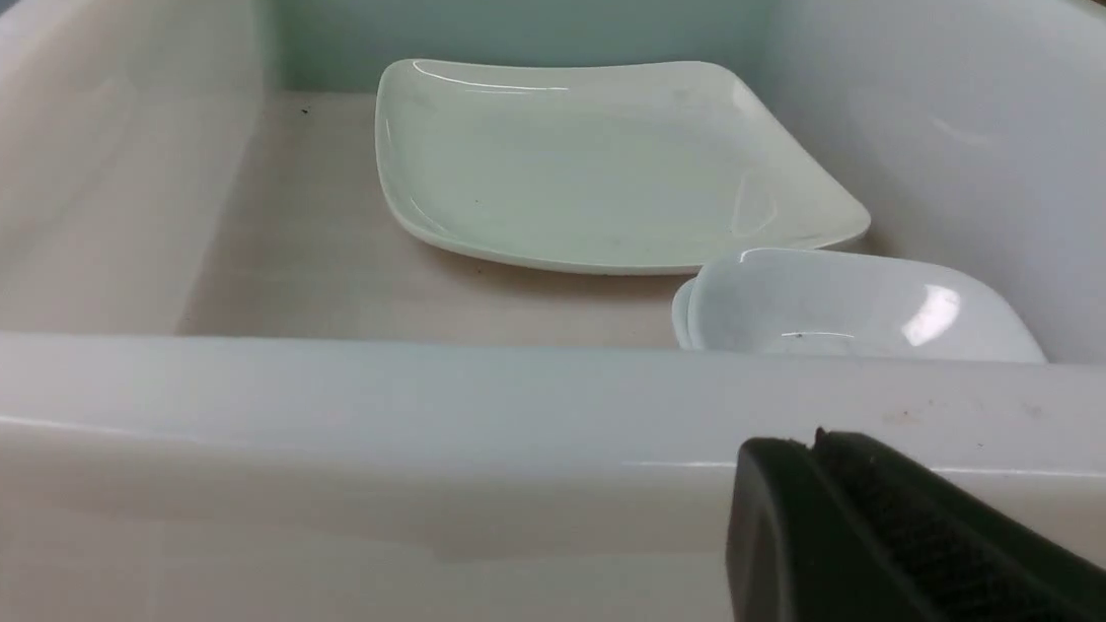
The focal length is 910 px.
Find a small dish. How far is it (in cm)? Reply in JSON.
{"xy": [853, 308], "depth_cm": 38.6}
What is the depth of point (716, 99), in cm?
58.5
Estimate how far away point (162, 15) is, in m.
0.377
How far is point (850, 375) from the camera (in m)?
0.152
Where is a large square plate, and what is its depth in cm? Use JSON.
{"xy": [599, 165], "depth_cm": 52.9}
